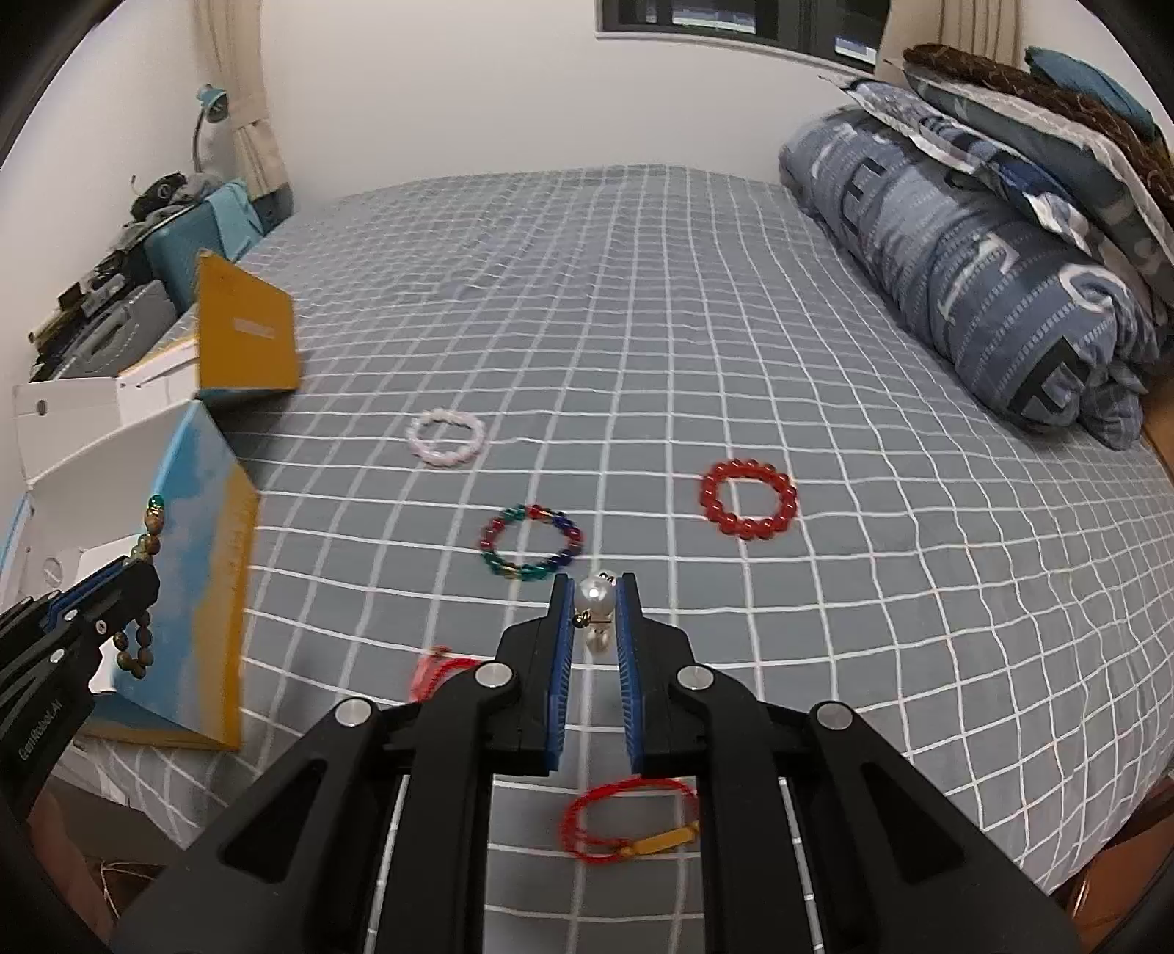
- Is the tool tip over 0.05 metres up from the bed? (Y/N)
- Y
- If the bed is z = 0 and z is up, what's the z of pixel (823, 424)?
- 0.000 metres
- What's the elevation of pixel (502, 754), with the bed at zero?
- 0.172 metres
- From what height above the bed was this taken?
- 0.246 metres
